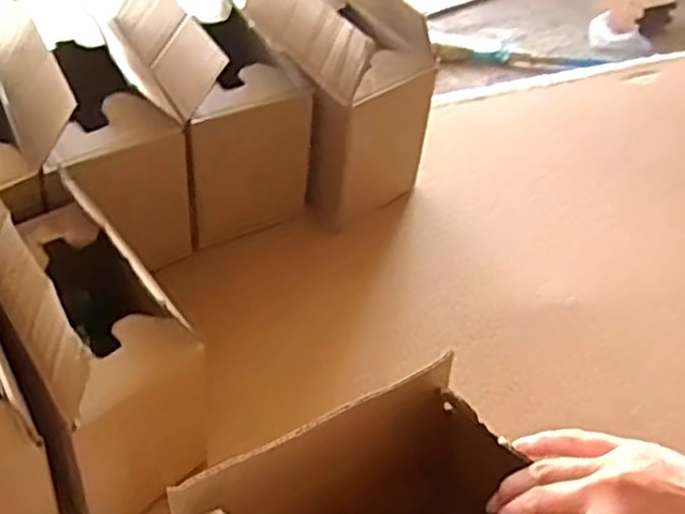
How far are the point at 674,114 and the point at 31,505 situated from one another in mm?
1006

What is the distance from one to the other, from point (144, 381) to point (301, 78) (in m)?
0.366

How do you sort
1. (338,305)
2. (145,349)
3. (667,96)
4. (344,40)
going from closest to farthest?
(145,349) → (344,40) → (338,305) → (667,96)

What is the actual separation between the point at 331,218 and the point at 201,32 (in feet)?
0.753

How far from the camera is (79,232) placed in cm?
58.3

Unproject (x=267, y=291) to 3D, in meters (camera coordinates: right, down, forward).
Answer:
(-0.077, 0.035, 0.770)

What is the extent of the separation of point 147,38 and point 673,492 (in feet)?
2.036

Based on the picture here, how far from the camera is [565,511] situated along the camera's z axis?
361mm

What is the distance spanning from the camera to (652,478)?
1.132 ft

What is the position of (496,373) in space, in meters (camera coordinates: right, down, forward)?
(0.140, 0.107, 0.695)

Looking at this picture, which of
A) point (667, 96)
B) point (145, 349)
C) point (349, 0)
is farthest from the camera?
point (667, 96)

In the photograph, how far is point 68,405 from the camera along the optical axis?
1.476ft

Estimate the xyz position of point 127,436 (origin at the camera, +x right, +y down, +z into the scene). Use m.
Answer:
(-0.141, 0.117, 0.489)

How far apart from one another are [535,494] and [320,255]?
434mm

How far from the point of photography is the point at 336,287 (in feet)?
2.579

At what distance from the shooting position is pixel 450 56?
280.4cm

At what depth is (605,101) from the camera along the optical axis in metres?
1.109

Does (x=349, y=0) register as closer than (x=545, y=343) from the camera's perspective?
No

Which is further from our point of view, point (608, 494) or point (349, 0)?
point (349, 0)

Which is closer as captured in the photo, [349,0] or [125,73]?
[125,73]

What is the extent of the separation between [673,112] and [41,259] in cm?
92.6

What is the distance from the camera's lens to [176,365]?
50.1 centimetres

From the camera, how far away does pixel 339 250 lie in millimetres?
784
